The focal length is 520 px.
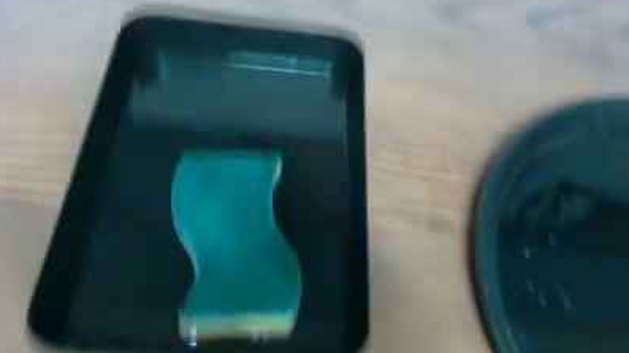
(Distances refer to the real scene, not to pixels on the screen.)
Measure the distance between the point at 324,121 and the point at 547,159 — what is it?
0.611 feet

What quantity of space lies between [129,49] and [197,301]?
0.689 feet

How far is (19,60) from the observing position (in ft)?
1.380

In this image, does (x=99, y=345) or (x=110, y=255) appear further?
(x=110, y=255)

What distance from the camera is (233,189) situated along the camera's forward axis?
0.339 meters

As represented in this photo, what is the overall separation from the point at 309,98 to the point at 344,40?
0.175 feet

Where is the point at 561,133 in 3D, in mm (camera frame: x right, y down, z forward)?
(208, -36, 431)

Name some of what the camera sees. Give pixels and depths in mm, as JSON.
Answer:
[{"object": "small rectangular black tray", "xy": [118, 214], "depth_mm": 350}, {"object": "green sponge", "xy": [232, 238], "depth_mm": 321}]

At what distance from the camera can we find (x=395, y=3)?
51.5cm

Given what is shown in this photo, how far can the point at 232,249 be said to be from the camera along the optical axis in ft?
1.039

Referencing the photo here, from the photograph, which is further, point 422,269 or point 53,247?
point 422,269

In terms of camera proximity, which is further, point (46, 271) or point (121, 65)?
point (121, 65)

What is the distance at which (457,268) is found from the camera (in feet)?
1.178

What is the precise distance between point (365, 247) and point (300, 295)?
0.054 meters

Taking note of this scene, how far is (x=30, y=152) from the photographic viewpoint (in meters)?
0.373

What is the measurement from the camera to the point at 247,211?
0.332m

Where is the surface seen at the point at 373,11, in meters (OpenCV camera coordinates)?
(0.056, -0.157, 0.504)

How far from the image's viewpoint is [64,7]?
1.510 ft
